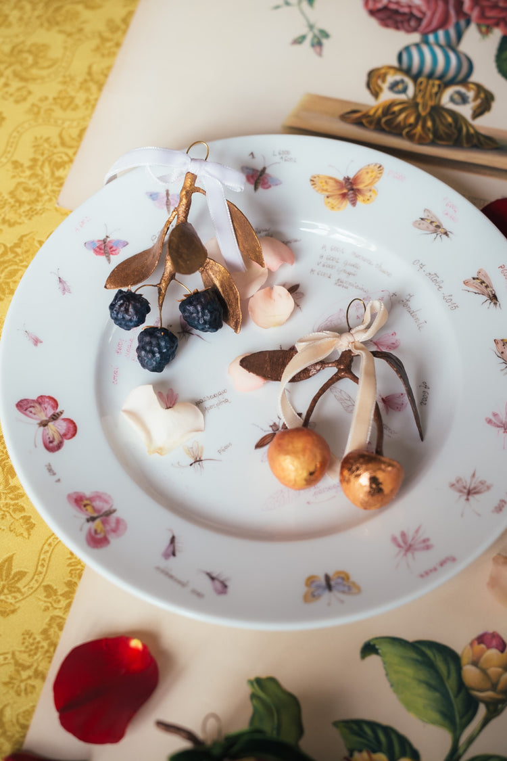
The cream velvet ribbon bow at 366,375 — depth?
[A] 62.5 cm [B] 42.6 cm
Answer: [B]
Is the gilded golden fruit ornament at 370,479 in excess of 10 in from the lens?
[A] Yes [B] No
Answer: [A]
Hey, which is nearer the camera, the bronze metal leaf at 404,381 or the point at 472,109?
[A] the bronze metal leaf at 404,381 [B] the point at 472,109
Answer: [A]
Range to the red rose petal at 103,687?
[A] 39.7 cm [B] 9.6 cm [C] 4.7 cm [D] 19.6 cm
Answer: [A]
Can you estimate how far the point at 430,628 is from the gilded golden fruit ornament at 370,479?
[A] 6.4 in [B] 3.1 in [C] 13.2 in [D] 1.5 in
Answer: [B]
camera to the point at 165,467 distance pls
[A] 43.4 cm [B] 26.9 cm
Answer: [A]
